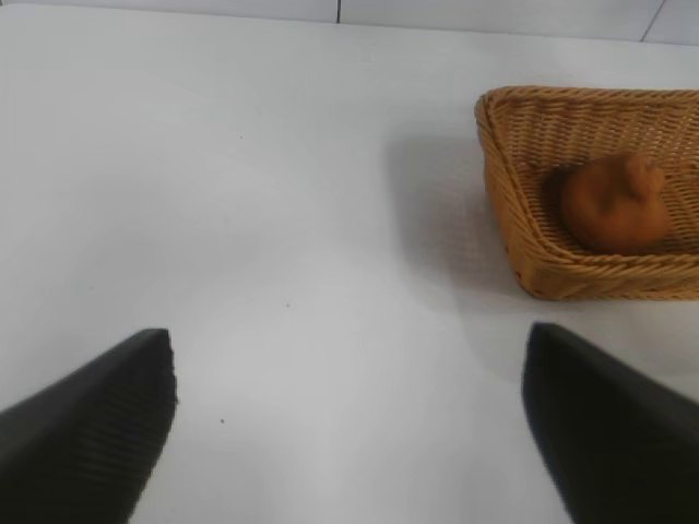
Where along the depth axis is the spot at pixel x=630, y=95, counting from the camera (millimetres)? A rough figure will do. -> 497
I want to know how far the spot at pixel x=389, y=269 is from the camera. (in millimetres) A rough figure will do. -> 459
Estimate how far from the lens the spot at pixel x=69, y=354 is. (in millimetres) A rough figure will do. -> 388
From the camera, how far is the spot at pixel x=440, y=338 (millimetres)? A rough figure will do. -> 423
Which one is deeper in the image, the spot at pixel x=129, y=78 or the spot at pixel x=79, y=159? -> spot at pixel x=129, y=78
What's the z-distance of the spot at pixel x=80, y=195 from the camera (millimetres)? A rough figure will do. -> 474
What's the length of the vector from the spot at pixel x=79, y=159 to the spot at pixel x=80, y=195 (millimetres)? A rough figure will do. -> 44
